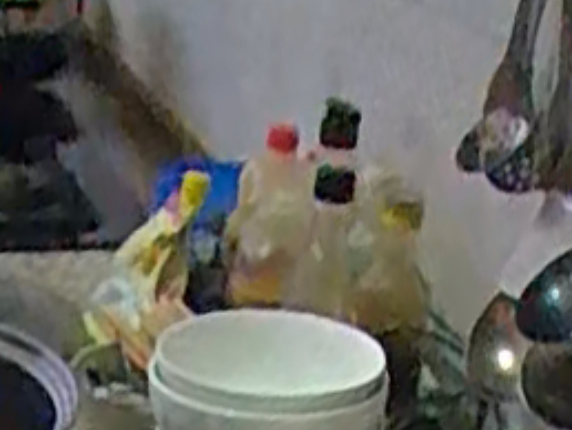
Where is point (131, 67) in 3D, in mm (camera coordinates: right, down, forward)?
(-230, -220, 2034)

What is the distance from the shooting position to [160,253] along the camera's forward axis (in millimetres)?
1221

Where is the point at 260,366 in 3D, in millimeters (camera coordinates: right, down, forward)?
(-16, 93, 807)

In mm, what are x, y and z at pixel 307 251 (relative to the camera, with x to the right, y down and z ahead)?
(16, 28, 1005)

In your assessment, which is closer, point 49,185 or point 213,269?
point 213,269

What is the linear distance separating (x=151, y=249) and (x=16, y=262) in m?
0.26

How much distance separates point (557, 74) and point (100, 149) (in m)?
0.67

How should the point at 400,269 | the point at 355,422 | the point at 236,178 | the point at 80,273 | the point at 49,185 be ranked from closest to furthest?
the point at 355,422 < the point at 400,269 < the point at 236,178 < the point at 80,273 < the point at 49,185

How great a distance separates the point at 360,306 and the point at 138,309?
0.30 m

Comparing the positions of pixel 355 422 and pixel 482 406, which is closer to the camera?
pixel 355 422

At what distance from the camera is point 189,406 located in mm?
786

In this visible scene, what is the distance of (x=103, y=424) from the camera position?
1.01m

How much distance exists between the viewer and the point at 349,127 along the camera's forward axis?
41.84 inches

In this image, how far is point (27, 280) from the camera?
133.9 centimetres

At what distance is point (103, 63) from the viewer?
207.6 centimetres

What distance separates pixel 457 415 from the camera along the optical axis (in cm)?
99.4

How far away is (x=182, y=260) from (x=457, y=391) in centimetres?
34.1

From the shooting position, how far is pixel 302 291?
1020mm

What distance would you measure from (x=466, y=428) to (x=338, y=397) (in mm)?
249

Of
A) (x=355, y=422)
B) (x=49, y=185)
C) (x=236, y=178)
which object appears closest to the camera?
(x=355, y=422)

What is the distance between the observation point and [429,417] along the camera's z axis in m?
1.00

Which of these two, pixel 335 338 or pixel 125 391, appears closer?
pixel 335 338

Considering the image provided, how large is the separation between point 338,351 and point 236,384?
0.06 metres
